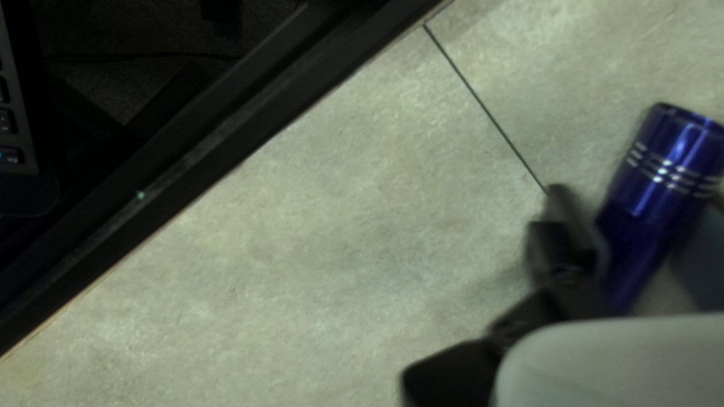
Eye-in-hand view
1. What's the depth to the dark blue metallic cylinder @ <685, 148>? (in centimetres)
12.8
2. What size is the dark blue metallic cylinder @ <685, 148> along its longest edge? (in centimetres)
4.6
